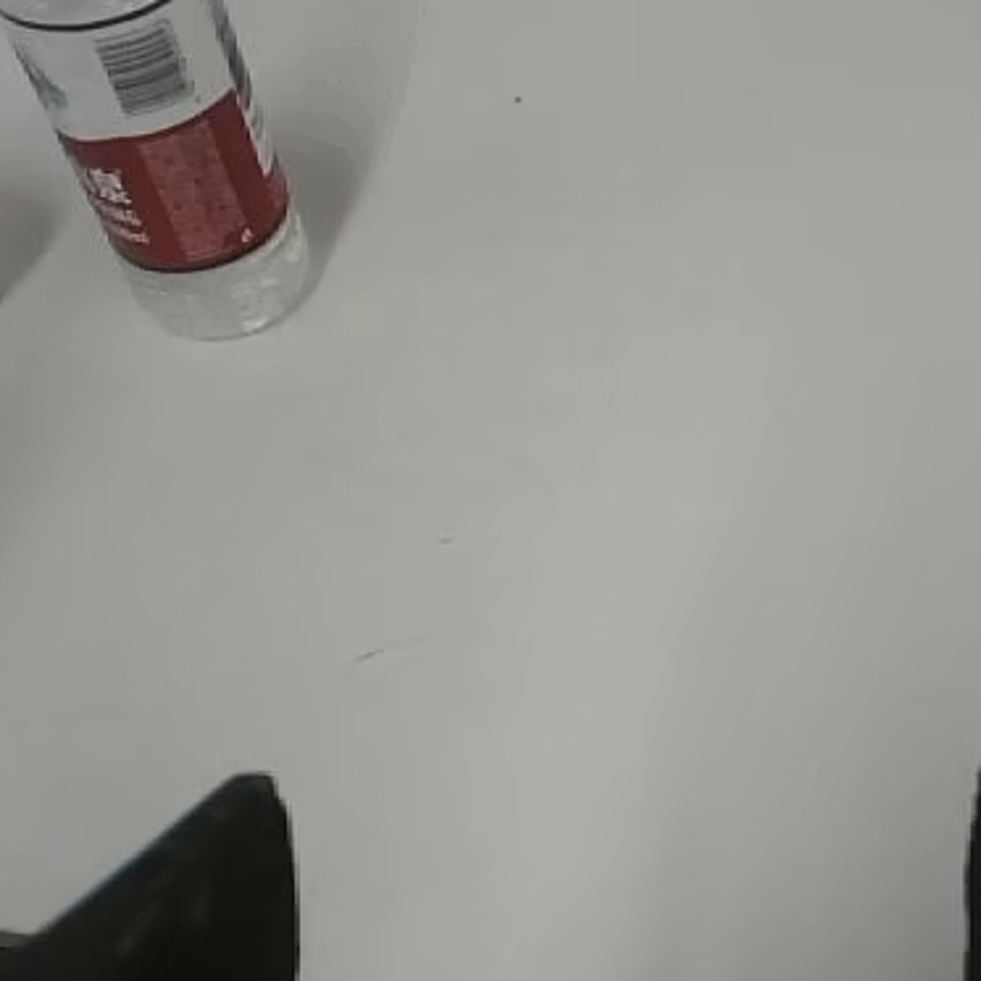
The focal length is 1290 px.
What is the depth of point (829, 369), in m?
0.441
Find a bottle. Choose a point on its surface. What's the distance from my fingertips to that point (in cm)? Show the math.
Where the fingertips would meet: pixel (630, 854), depth ≈ 12.1 cm
Bottle: pixel (167, 159), depth ≈ 39.7 cm
Forward = object depth − fingertip depth = 39.7 − 12.1 = 27.6 cm
Right of the fingertips ≈ -14.4 cm
Down from the fingertips ≈ -15.5 cm
Total distance = √(forward² + right² + down²) = √(27.6² + (-14.4)² + (-15.5)²) = 34.8 cm
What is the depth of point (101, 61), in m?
0.366
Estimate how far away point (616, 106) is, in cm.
52.9
